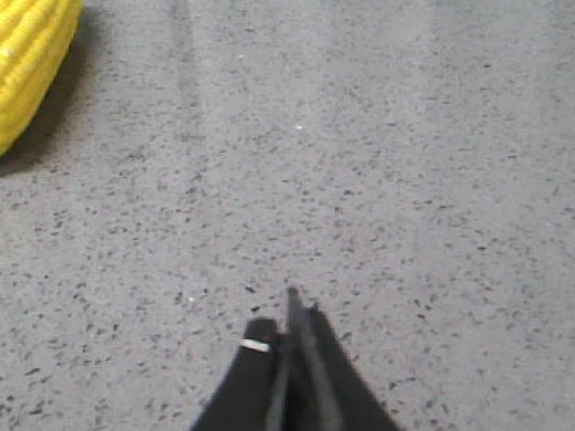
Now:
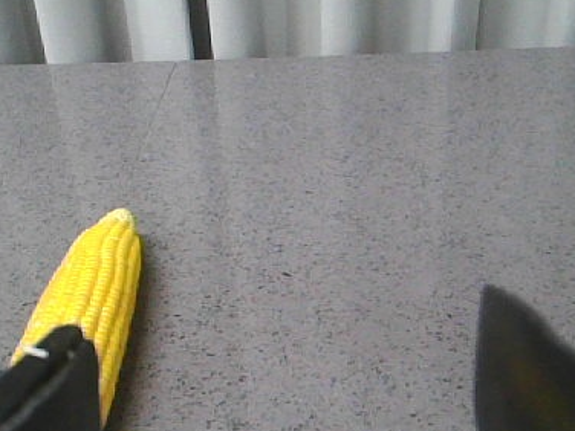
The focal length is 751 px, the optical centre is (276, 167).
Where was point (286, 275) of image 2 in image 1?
[250, 31]
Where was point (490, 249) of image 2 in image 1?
[481, 6]
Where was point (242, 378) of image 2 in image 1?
[194, 104]
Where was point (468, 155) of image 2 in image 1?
out of view
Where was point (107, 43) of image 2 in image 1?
out of view
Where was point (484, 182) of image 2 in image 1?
out of view
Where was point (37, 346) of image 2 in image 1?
on the gripper
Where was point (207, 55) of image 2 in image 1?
out of view
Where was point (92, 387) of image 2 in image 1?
on the gripper
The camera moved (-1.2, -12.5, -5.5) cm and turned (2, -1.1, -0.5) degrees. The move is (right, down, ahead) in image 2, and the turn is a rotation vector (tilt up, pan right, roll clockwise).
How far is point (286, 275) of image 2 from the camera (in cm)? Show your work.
In image 1: (250, 31)
Lens distortion: small
Without the rotation = (250, 31) rotated by (-2, 1.1, 0.5) degrees = (266, 58)
Disparity in y = 58 - 275 = -217 px
Pixels from centre = 58 - 167 = -109 px
Depth = (focal length * move down - pixels from centre * move ahead) / disparity = (751 * (-12.5) - (-109) * (-5.5)) / (-217) = (-9387.5 - 599.5) / (-217) = -9987 / (-217) = 46.0 cm
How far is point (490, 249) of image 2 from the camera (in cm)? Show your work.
In image 1: (481, 6)
Lens distortion: small
Without the rotation = (481, 6) rotated by (-2, 1.1, 0.5) degrees = (496, 34)
Disparity in y = 34 - 249 = -215 px
Pixels from centre = 34 - 167 = -133 px
Depth = (focal length * move down - pixels from centre * move ahead) / disparity = (751 * (-12.5) - (-133) * (-5.5)) / (-215) = (-9387.5 - 731.5) / (-215) = -10119 / (-215) = 47.1 cm
